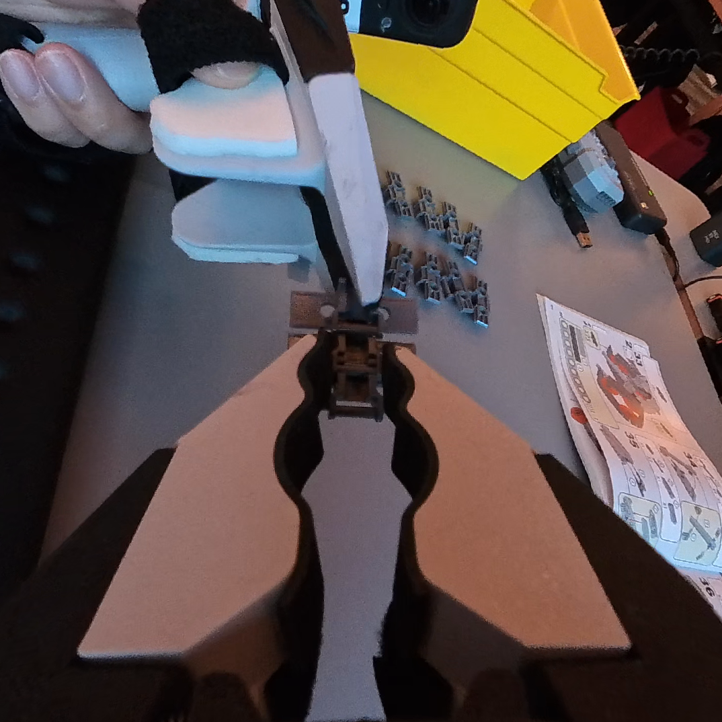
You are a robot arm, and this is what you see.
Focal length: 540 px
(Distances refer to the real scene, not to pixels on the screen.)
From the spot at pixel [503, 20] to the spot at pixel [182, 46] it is 0.272 m.
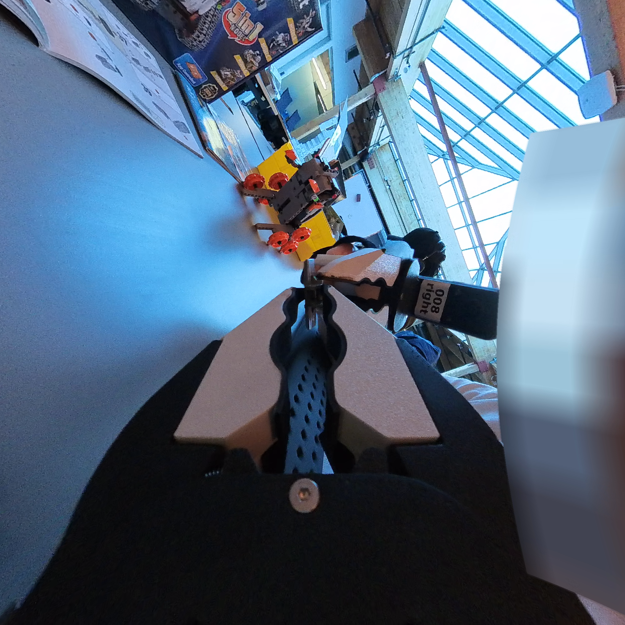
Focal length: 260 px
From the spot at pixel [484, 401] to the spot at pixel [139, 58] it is 0.570 m.
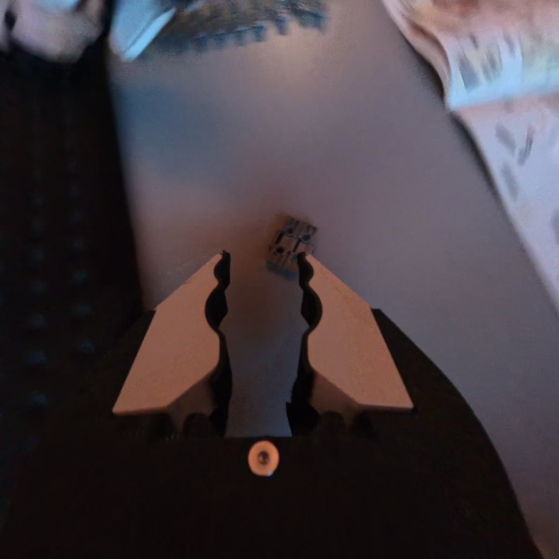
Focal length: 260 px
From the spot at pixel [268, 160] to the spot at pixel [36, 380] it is 0.201 m.
